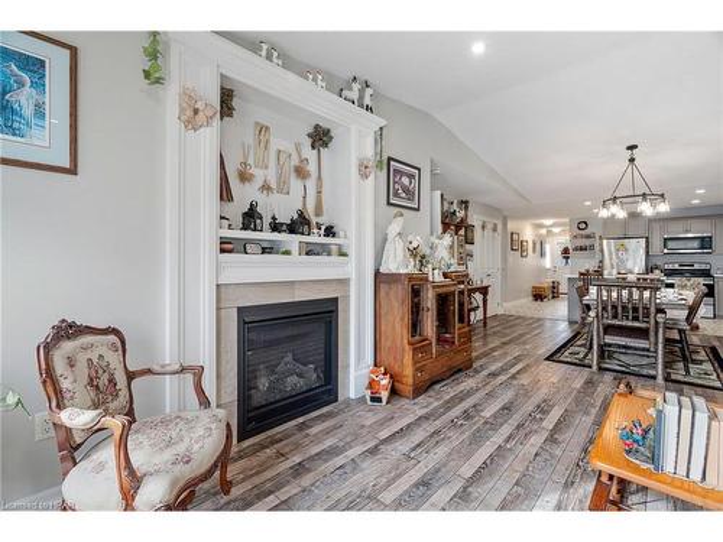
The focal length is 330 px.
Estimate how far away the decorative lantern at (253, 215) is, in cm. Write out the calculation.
Edges: (252, 200), (252, 231)
Actual span ≈ 21.8 cm
Apparent span = 231 − 200 = 31 px
Distance = focal length × actual span ÷ apparent span = 330 × 21.8 ÷ 31 = 232.1 cm
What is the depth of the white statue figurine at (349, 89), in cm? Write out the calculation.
Edges: (354, 75), (354, 105)
Actual span ≈ 25.4 cm
Apparent span = 105 − 75 = 30 px
Distance = focal length × actual span ÷ apparent span = 330 × 25.4 ÷ 30 = 279.4 cm
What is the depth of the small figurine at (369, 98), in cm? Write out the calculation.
Edges: (368, 81), (368, 112)
Actual span ≈ 27.4 cm
Apparent span = 112 − 81 = 31 px
Distance = focal length × actual span ÷ apparent span = 330 × 27.4 ÷ 31 = 291.7 cm
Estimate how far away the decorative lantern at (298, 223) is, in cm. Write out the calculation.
Edges: (300, 209), (300, 234)
Actual span ≈ 19.6 cm
Apparent span = 234 − 209 = 25 px
Distance = focal length × actual span ÷ apparent span = 330 × 19.6 ÷ 25 = 258.7 cm
